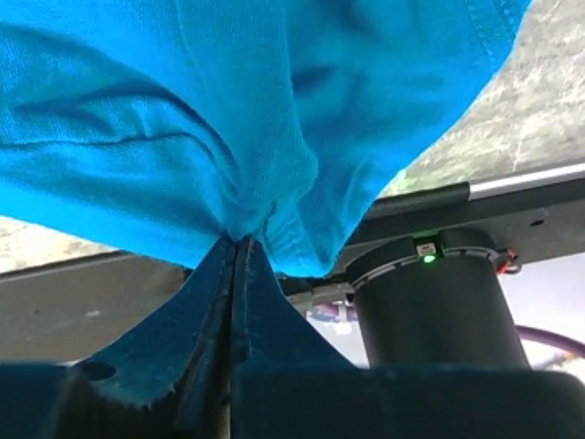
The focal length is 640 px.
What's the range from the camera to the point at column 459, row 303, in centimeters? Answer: roughly 25.2 cm
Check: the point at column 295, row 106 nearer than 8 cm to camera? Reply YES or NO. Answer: NO
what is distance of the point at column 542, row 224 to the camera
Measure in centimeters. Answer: roughly 28.9 cm
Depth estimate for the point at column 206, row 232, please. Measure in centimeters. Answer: roughly 17.6 cm
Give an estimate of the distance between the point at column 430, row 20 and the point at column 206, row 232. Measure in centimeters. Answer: roughly 8.0 cm
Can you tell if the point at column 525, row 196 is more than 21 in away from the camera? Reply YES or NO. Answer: NO
